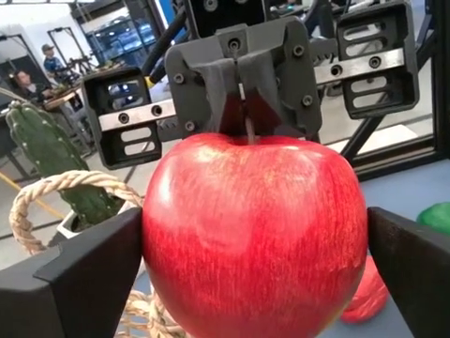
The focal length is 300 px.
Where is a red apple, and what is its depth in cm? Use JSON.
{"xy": [255, 214], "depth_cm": 8.3}
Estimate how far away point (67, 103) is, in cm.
423.7
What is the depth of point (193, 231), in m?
0.086
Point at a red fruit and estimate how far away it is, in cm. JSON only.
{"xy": [369, 299], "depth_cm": 35.0}
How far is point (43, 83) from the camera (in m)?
4.542
